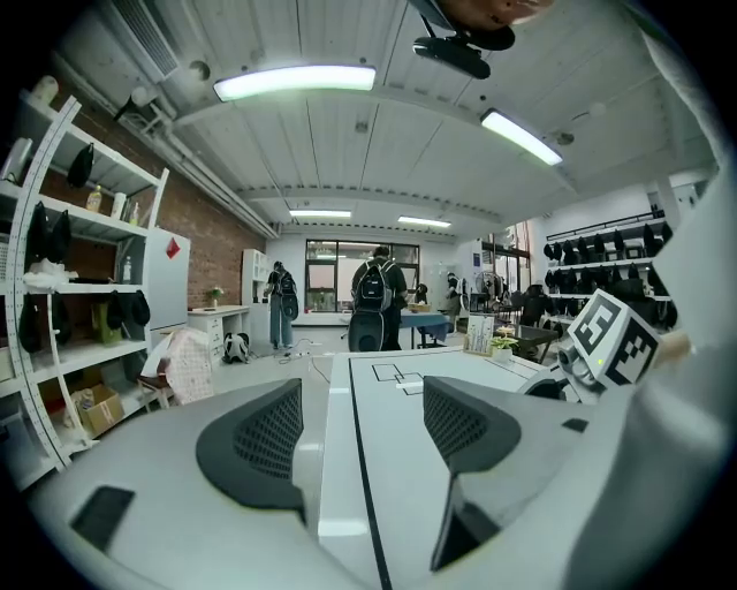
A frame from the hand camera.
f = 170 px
Report the depth value at point [332, 224]. Use feet. Roughly is fine.

around 14 feet

Looking at this photo, what's the depth of point [447, 184], in feet? Roughly is fine.

around 9 feet

What's the distance from my viewpoint to point [240, 317], in feet? Roughly is fine.

around 8 feet

In this picture, how far from the camera is point [525, 297], in feet? Roughly is fine.

around 6 feet

Camera distance of point [439, 156], in feet? Roughly is fine.

around 6 feet

